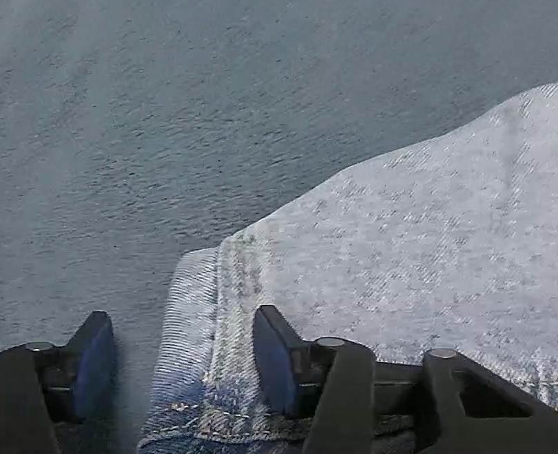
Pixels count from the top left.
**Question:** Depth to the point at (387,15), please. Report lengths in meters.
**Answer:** 0.238 meters

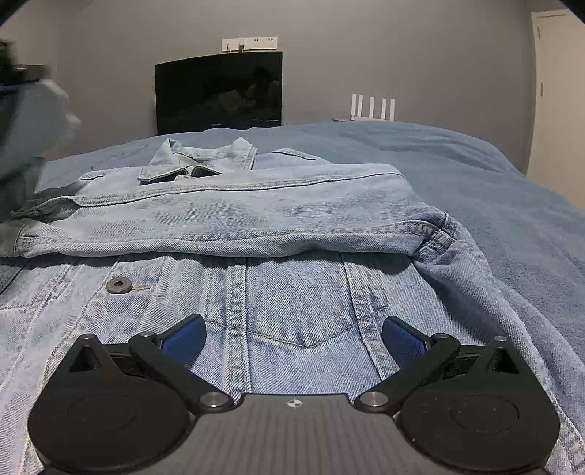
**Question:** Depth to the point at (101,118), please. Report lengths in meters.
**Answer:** 1.511 meters

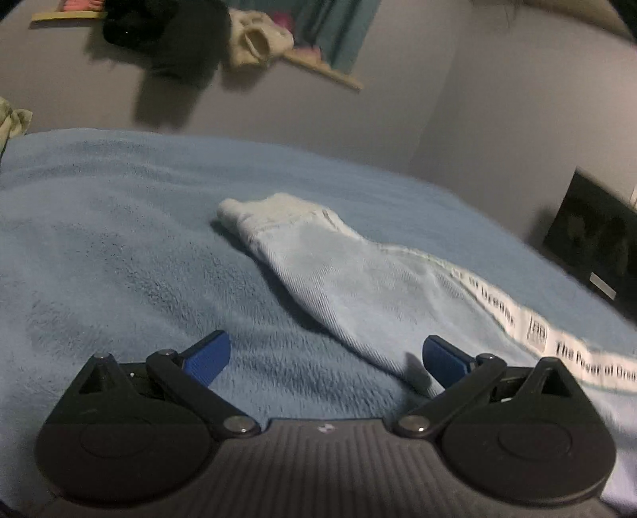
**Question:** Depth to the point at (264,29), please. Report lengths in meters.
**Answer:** 1.063 meters

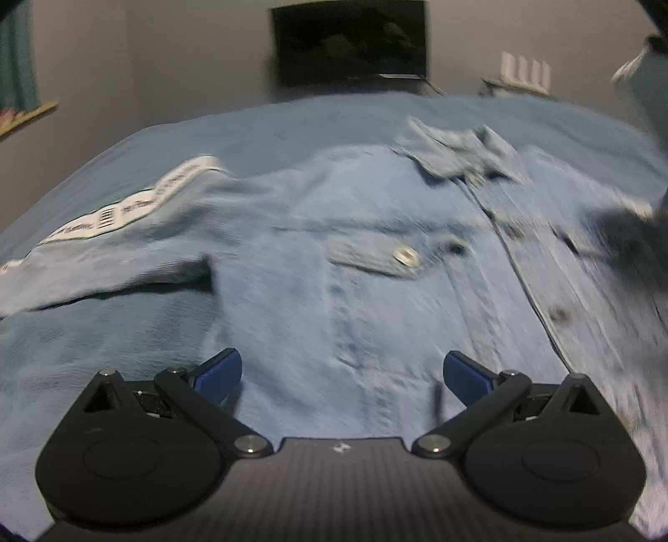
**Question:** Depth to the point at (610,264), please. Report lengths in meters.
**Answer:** 0.243 meters

